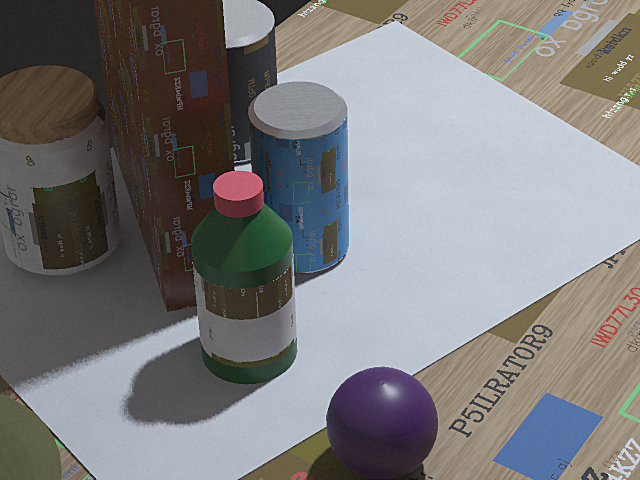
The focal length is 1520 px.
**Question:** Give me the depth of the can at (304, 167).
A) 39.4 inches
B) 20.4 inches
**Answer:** A) 39.4 inches

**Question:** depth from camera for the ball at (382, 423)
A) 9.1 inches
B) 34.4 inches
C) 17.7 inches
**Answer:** B) 34.4 inches

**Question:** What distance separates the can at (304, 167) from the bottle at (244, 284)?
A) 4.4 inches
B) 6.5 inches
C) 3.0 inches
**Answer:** A) 4.4 inches

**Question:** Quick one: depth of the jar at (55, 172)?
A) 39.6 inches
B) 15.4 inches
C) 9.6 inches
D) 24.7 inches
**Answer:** A) 39.6 inches

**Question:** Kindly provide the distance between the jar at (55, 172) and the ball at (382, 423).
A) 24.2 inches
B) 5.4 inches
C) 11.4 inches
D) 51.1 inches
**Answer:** C) 11.4 inches

